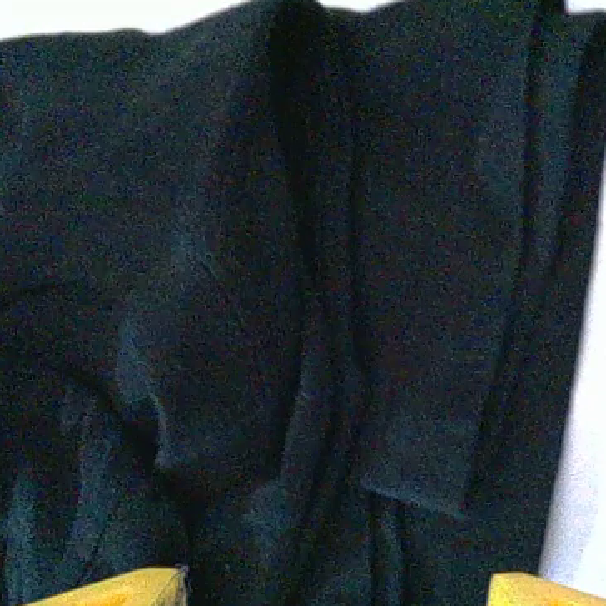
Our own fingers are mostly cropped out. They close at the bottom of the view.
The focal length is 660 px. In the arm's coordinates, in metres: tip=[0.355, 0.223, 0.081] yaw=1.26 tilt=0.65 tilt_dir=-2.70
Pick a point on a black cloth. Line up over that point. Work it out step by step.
Black cloth: pixel (49, 210)
Where the gripper would land: (451, 522)
Error right in the picture: about -0.107 m
Error up in the picture: about 0.076 m
Picture right, in the arm's axes = (cos(yaw), sin(yaw)) = (cos(1.26), sin(1.26)) = (0.306, 0.952)
Picture up, in the arm's axes = (-sin(yaw), cos(yaw)) = (-0.952, 0.306)
Move = error right * picture right + error up * picture up = -0.107 * (0.306, 0.952) + 0.076 * (-0.952, 0.306) = (-0.105, -0.079) m
Goal = tip + move = (0.355, 0.223) + (-0.105, -0.079) = (0.250, 0.144) m
Distance to move = sqrt((-0.105)^2 + (-0.079)^2) = 0.131 m
Lined up already (within 0.02 m)? 0.131 >= 0.02, so no
